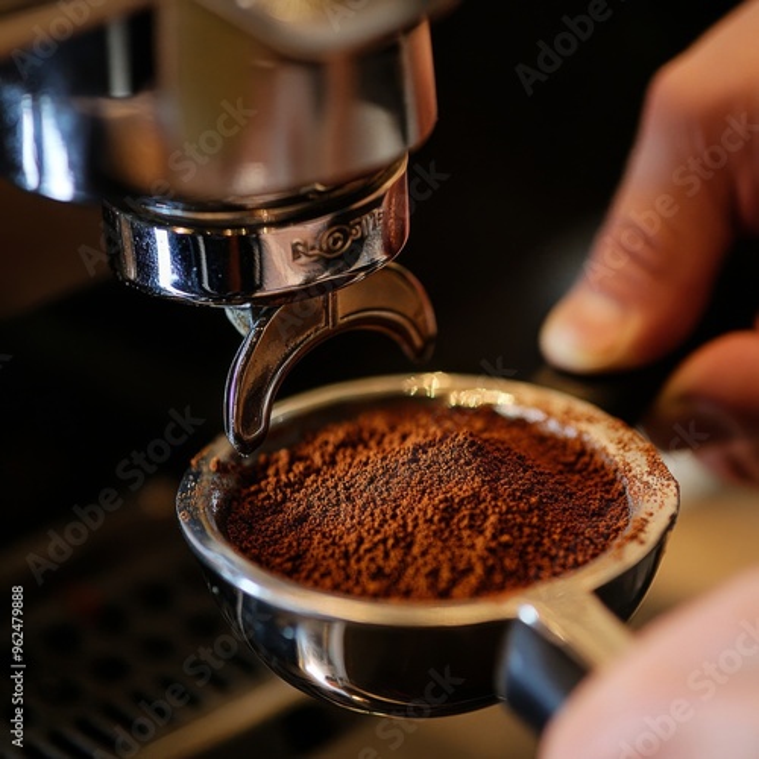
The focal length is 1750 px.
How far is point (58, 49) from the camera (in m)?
0.20
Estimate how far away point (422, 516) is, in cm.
25.0
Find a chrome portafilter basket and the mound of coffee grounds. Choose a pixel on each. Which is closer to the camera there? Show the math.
Chrome portafilter basket: at (460, 629), depth ≈ 22.8 cm
Mound of coffee grounds: at (427, 504), depth ≈ 25.2 cm
Comparison: 22.8 < 25.2
Answer: chrome portafilter basket
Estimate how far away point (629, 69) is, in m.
0.37
